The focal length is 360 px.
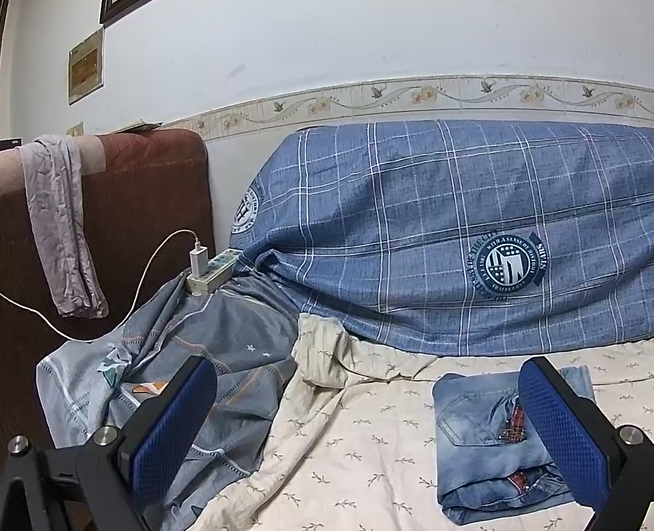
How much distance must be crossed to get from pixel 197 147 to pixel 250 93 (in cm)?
24.1

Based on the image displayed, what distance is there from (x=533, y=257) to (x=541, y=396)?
1.940ft

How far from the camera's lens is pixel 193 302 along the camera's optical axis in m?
0.658

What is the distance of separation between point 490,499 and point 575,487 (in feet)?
0.994

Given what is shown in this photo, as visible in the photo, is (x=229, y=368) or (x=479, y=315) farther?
(x=479, y=315)

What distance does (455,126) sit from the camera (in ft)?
2.232

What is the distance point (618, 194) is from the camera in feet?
1.714

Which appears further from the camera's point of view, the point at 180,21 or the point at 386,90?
the point at 180,21

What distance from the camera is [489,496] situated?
281 millimetres

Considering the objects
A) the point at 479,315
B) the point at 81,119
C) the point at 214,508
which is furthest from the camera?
the point at 81,119

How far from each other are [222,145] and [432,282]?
820 millimetres

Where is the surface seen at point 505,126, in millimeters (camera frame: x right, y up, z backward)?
(374, 298, -648)

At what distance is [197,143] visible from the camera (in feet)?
3.487

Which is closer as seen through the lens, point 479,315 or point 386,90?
point 479,315

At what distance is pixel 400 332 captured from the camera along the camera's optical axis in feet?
2.151

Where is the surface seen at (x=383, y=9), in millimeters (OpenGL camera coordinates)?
(139, 716, -800)

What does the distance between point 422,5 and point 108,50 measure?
1.276 metres

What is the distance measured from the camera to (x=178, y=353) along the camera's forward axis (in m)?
0.512

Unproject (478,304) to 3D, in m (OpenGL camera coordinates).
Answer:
(0.277, -0.073, -0.612)

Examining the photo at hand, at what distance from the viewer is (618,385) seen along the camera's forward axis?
410 millimetres

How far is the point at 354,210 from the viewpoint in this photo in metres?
0.697

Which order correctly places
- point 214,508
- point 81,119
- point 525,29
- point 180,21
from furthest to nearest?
point 81,119 → point 180,21 → point 525,29 → point 214,508

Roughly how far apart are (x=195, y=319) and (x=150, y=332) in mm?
94
